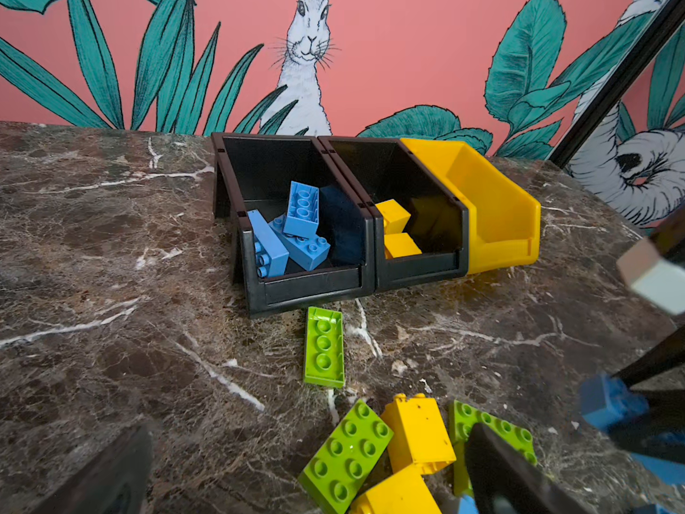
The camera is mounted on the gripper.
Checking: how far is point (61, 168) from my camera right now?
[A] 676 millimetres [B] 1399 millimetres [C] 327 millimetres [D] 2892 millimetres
C
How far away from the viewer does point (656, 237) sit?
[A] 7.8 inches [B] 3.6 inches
A
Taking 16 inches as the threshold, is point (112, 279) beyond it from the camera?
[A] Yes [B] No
B
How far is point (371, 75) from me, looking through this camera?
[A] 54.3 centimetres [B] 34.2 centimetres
A
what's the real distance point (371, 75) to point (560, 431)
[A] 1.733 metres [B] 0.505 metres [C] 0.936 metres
B
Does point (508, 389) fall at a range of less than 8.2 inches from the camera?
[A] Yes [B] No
B
